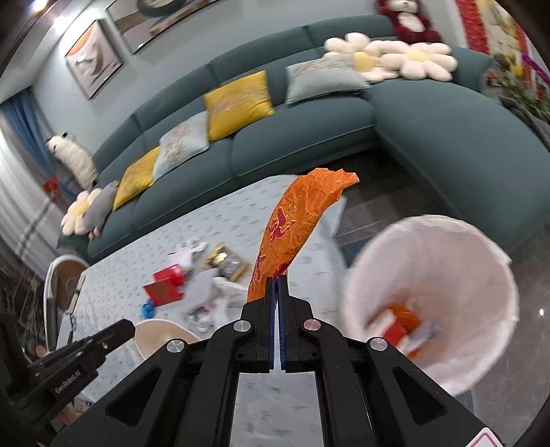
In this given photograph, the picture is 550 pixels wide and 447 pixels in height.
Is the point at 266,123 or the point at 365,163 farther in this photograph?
the point at 365,163

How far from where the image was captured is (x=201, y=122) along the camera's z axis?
112.5cm

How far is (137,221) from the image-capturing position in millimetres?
1049

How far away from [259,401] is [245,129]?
3.633 ft

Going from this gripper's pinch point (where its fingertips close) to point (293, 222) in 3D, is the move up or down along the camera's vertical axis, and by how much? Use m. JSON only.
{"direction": "up", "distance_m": 0.041}

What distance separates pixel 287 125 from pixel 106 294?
3.249ft

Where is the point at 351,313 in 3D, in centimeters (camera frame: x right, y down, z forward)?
(8.6, 9.6, 22.4)

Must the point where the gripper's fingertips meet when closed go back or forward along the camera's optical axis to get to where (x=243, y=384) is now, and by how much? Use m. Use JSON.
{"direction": "forward", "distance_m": 0.108}

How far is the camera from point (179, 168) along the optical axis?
1.05 meters

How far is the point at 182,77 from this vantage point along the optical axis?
1.12 m

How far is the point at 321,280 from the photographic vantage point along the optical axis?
0.30m

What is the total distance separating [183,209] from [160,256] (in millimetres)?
535

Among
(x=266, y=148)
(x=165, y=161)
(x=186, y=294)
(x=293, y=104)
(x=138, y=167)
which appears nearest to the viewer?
(x=186, y=294)

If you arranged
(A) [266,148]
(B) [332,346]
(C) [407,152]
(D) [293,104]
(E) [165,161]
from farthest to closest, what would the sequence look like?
1. (E) [165,161]
2. (D) [293,104]
3. (A) [266,148]
4. (C) [407,152]
5. (B) [332,346]

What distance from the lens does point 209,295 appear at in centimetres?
31.7

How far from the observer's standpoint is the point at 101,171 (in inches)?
56.94

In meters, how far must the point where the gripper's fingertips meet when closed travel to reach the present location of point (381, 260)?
0.22

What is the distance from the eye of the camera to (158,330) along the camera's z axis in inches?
6.10

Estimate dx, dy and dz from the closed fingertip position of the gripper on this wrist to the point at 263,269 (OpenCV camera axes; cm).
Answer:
(-0.9, -1.2, 0.6)

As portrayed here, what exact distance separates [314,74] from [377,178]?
0.64 metres

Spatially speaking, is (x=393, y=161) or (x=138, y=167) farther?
(x=138, y=167)

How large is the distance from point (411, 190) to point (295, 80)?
32.42 inches

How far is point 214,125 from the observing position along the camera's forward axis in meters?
1.08

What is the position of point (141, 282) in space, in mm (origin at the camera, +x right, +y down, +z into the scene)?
(-367, 138, 485)

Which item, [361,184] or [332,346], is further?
[361,184]

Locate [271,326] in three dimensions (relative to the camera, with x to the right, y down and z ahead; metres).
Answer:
(-0.002, 0.040, 0.083)

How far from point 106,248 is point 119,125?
41.92 inches
